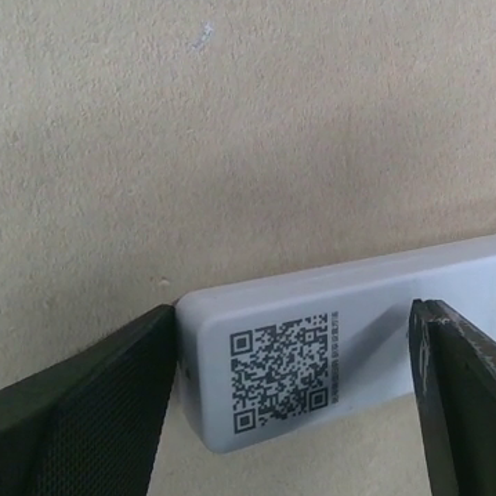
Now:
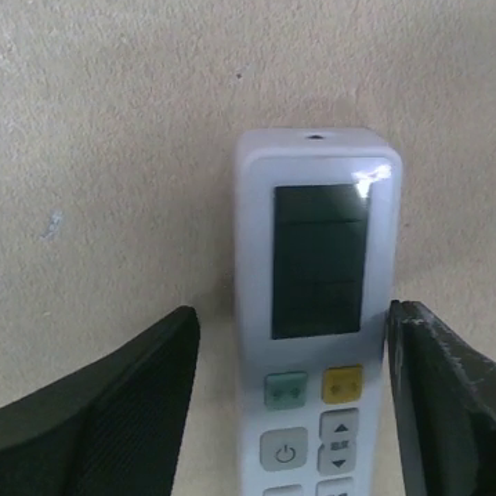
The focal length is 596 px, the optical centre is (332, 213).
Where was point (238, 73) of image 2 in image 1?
out of view
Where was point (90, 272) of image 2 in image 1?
[232, 88]
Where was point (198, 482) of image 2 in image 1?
hidden
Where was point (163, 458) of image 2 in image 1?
on the gripper
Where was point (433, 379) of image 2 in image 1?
on the gripper
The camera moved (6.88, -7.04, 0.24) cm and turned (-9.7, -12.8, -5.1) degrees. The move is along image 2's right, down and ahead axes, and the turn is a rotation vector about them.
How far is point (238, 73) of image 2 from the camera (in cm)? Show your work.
Match in image 1: out of view, so can't triangulate
Depth: about 13.1 cm
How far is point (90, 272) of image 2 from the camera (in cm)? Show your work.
Match in image 1: (232, 88)
Lens distortion: small
Without the rotation = (232, 88) rotated by (9.7, 12.8, 5.1) degrees = (381, -24)
Disparity in y = -24 - 272 = -296 px
Pixels from centre = -24 - 213 = -237 px
Depth = (focal length * move down - pixels from centre * move ahead) / disparity = (596 * (-7.04) - (-237) * 0.24) / (-296) = (-4195.84 - (-56.88)) / (-296) = -4138.96 / (-296) = 14.0 cm
